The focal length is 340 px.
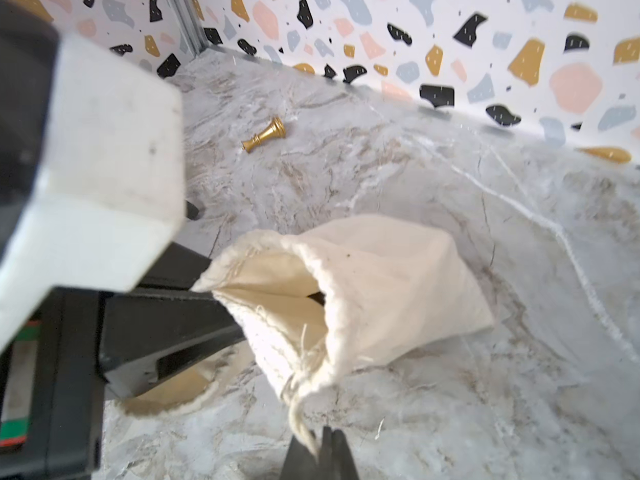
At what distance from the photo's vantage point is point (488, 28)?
1.450ft

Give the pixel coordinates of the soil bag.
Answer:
[373,293]

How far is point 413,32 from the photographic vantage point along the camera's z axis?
1.636 ft

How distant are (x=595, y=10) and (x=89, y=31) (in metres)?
0.737

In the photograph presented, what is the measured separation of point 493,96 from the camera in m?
0.493

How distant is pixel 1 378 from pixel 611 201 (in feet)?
1.749

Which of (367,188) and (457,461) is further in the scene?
(367,188)

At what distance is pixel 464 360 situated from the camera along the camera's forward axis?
32.6 centimetres

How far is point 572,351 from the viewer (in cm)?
31.8

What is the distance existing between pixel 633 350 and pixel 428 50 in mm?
417

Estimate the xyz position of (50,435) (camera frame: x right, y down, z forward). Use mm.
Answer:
(-73, 50, 91)

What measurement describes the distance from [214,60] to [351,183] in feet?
1.389

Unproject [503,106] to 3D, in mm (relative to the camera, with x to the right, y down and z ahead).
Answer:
(261, -176, 495)

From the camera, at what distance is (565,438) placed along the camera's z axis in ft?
0.925

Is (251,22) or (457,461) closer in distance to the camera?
(457,461)

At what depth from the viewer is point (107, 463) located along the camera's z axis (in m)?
0.317

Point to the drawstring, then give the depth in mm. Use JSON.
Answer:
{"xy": [299, 421], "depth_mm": 93}

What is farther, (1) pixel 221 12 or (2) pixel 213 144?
(1) pixel 221 12

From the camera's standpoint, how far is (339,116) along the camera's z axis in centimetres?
54.8
